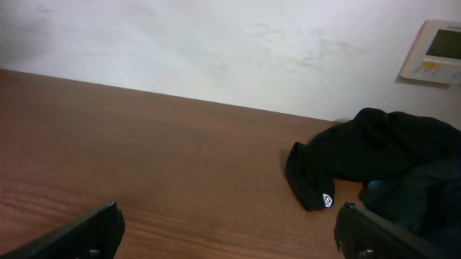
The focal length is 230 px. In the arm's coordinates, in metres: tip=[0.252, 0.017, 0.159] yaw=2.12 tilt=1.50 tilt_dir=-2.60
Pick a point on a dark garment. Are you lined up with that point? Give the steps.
Dark garment: pixel (392, 151)
Spot straight below the gripper: below the image
Gap right in the image ≈ 0.288 m
Gap up in the image ≈ 0.256 m
Image right, in the arm's axes = (cos(yaw), sin(yaw)) = (cos(2.12), sin(2.12)) = (-0.522, 0.853)
Image up, in the arm's axes = (-sin(yaw), cos(yaw)) = (-0.853, -0.522)
Move = gap right × image right + gap up × image up = 0.288 × (-0.522, 0.853) + 0.256 × (-0.853, -0.522) = (-0.369, 0.112) m
Goal = tip + move = (0.252, 0.017) + (-0.369, 0.112) = (-0.117, 0.129) m
Distance to move = √((-0.369)² + 0.112²) = 0.386 m
Lined up (within 0.02 m)? 0.386 ≥ 0.02, so no
